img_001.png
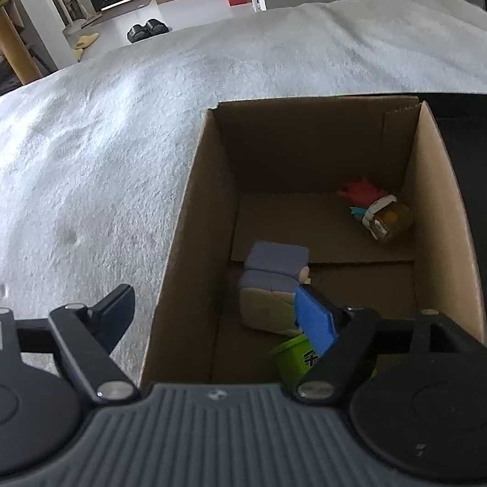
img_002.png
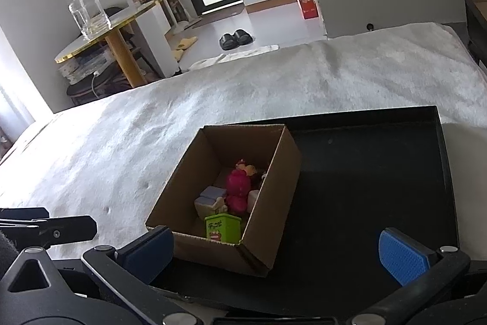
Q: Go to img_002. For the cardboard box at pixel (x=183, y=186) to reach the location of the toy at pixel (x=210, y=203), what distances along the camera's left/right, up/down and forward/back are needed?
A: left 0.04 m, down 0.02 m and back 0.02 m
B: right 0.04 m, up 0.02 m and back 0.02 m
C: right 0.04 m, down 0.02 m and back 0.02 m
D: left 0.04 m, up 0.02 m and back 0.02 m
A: C: right 0.04 m, down 0.02 m and back 0.02 m
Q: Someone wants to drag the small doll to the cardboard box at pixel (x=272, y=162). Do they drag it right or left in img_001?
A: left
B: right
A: A: left
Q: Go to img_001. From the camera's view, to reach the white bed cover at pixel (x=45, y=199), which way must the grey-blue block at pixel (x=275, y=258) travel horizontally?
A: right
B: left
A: B: left
